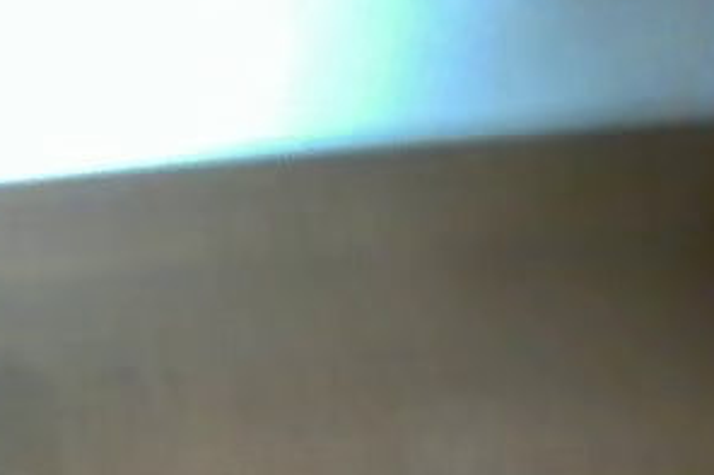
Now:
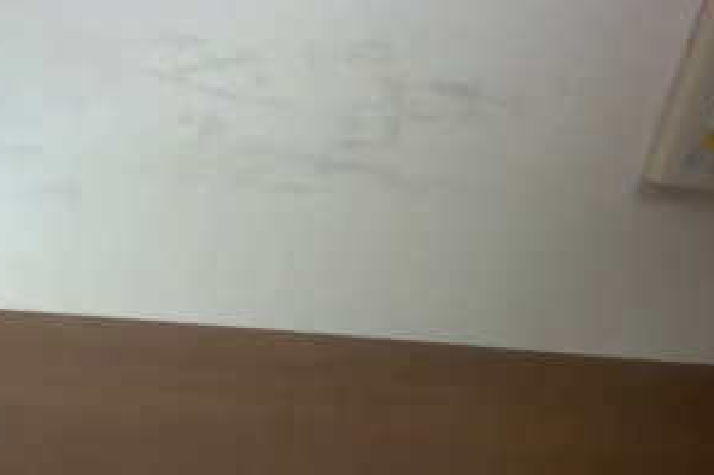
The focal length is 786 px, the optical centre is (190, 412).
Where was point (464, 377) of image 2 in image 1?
[382, 185]
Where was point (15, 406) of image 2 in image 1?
[11, 286]
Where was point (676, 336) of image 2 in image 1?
[572, 109]
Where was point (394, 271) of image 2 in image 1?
[313, 94]
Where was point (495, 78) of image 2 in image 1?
out of view
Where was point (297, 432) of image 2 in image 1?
[241, 270]
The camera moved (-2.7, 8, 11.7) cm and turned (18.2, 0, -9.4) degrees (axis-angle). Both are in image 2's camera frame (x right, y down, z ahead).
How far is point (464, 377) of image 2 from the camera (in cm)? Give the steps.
Same point in image 1: (382, 185)
Lens distortion: small
Corrected for the turn = (382, 185) rotated by (-18.2, 0, 9.4) degrees = (389, 473)
Shift in y = 473 - 377 = 96 px
Pixels from centre = 473 - 412 = 61 px
Depth = (focal length × move down - pixels from centre × move ahead) / shift = (786 × 8 - 61 × 11.7) / 96 = (6288 - 713.7) / 96 = 5574.3 / 96 = 58.1 cm
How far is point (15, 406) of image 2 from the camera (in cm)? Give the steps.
Same point in image 1: (11, 286)
Lens distortion: small
Corrected for the turn = (11, 286) rotated by (-18.2, 0, 9.4) degrees = (14, 509)
Shift in y = 509 - 406 = 103 px
Pixels from centre = 509 - 412 = 97 px
Depth = (focal length × move down - pixels from centre × move ahead) / shift = (786 × 8 - 97 × 11.7) / 103 = (6288 - 1134.9) / 103 = 5153.1 / 103 = 50.0 cm
